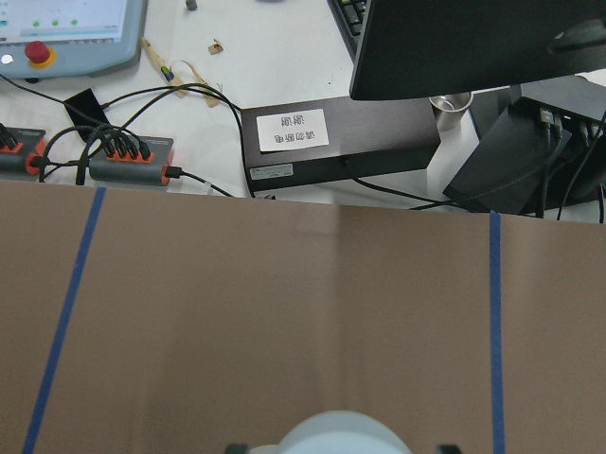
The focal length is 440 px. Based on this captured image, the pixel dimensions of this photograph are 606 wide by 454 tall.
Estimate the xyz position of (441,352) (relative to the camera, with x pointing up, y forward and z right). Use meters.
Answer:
(-0.114, 0.394, 0.124)

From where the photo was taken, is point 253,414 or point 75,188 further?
point 75,188

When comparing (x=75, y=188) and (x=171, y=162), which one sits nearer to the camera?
(x=75, y=188)

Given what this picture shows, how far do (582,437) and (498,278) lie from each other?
14.7cm

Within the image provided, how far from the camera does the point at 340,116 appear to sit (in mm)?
518

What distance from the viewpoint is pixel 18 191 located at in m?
0.454

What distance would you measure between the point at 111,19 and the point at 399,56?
454 millimetres

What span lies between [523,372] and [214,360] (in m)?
0.275

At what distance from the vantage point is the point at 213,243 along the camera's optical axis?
1.414 ft

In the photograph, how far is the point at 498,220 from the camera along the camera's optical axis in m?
0.429

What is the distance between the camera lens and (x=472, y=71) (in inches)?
16.34

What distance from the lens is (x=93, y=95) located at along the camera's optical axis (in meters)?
0.599

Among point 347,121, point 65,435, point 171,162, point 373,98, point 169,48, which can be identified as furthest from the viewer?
point 169,48

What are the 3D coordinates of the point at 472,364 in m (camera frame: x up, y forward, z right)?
(-0.124, 0.390, 0.150)

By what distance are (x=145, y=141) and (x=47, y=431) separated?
34.2 centimetres

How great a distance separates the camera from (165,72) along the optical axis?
0.611 meters

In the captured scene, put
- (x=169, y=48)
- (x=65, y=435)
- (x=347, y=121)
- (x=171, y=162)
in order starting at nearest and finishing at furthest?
(x=65, y=435) < (x=347, y=121) < (x=171, y=162) < (x=169, y=48)

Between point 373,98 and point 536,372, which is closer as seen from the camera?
point 536,372

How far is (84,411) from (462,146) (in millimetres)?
519

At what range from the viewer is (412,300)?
40.9 cm

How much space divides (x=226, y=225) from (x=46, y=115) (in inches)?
13.95

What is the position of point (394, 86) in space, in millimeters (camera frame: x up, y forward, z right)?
(135, 426, 88)

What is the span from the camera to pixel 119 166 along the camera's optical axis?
1.770 feet
